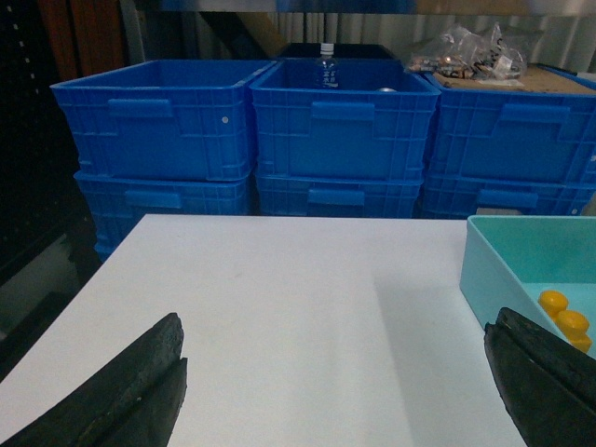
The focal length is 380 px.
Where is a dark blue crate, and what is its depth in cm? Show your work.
Location: (284, 196)
Edges: (259, 194), (414, 200)
Size in pixels = √((414 − 259)² + (200 − 194)²) = 155 px
Real size ≈ 29.0 cm
Depth = focal length × real size / size in pixels = 380 × 29.0 / 155 = 71.1 cm
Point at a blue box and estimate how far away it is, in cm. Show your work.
Location: (162, 120)
Edges: (67, 120), (253, 120)
Size in pixels = 253 − 67 = 186 px
Real size ≈ 31.0 cm
Depth = focal length × real size / size in pixels = 380 × 31.0 / 186 = 63.3 cm
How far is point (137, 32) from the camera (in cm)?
86.3
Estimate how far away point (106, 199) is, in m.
0.682
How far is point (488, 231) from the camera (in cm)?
46.7
